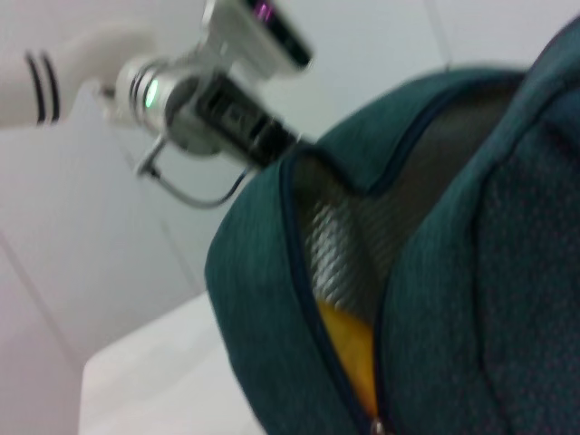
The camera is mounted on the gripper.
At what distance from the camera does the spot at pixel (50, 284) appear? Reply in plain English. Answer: That's 139 centimeters.
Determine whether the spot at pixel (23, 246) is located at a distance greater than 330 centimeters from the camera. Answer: No
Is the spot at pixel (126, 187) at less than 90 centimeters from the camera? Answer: No
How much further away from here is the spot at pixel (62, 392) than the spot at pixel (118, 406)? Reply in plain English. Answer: Looks like 92 centimeters.
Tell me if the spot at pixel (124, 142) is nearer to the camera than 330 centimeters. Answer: Yes
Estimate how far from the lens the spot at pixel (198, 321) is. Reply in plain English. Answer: Roughly 67 centimeters.
